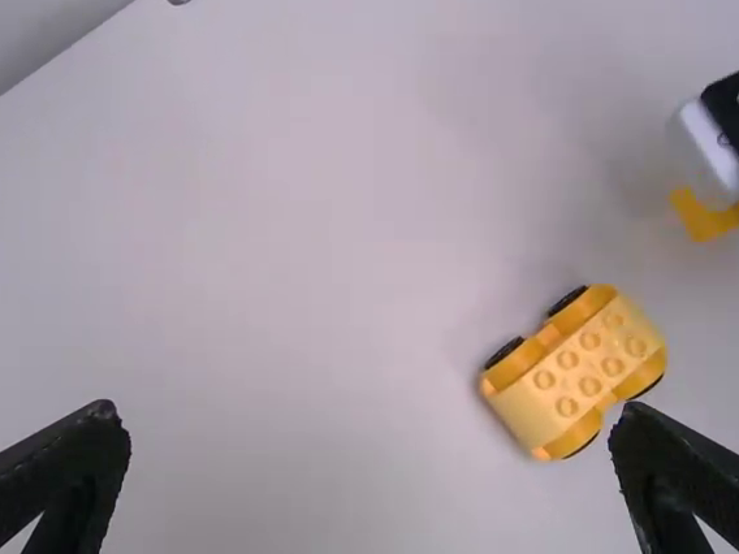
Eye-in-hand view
Query: lateral delta fingertips to the yellow plastic toy car at (596, 355)
Result: 4.6 inches to the right.
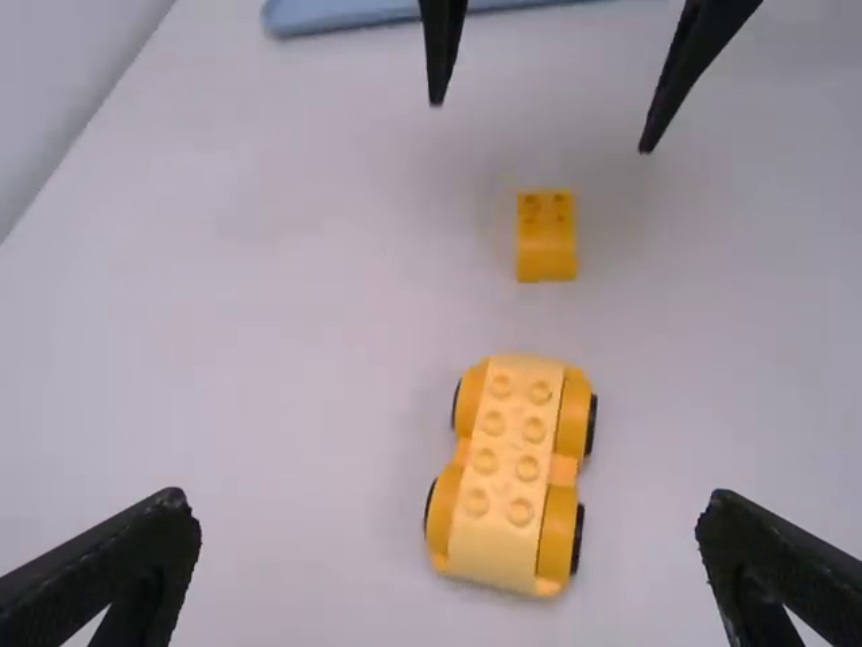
Query: lateral delta fingertips to the yellow plastic toy car
Result: 0.9 inches to the right.
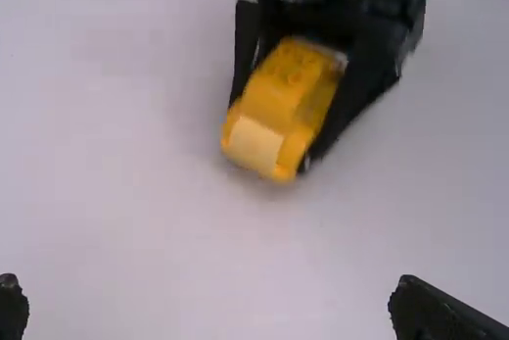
Query: lateral delta fingertips to the yellow block
Result: 1.6 inches to the right.
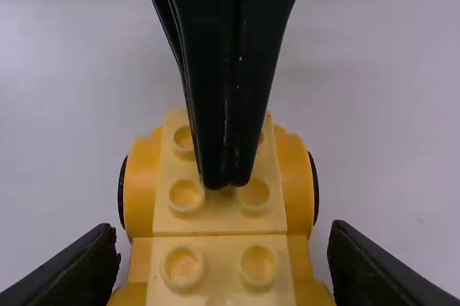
Query: lateral delta fingertips to the block at (209, 276)
Result: 0.1 inches to the left.
